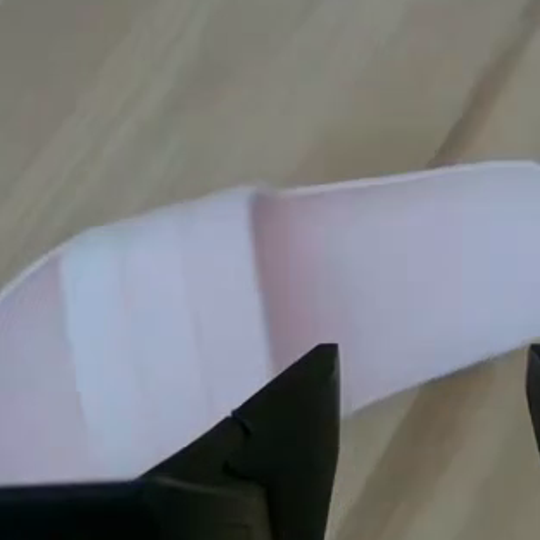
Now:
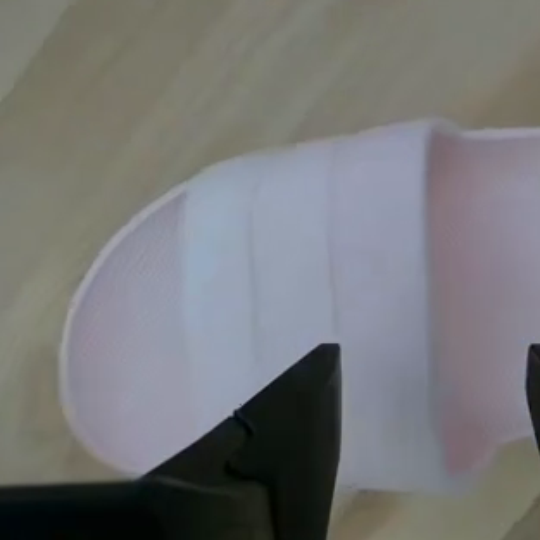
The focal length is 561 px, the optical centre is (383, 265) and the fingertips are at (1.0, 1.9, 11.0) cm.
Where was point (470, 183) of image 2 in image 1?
[290, 224]
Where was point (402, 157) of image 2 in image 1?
[233, 216]
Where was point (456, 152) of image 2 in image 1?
[275, 208]
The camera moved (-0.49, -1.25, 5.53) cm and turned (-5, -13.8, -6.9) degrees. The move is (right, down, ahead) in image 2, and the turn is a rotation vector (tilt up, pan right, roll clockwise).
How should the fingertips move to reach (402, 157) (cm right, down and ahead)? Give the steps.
Same point in image 1: (233, 216)
Lens distortion: small, but there's too little parallax to triangulate reliably
Depth by eye: about 14.2 cm
Right of the camera = (x - centre x) * depth / focal length = (402 - 383) * 14.2 / 561 = 0.5 cm
Down from the camera = (y - centre y) * depth / focal length = (157 - 265) * 14.2 / 561 = -2.7 cm
Offset = (right, down, depth) - fingertips = (0.5, -2.7, 14.2) - (1.0, 1.9, 11.0) = (-0.5, -4.6, 3.2) cm
Between the fingers? no
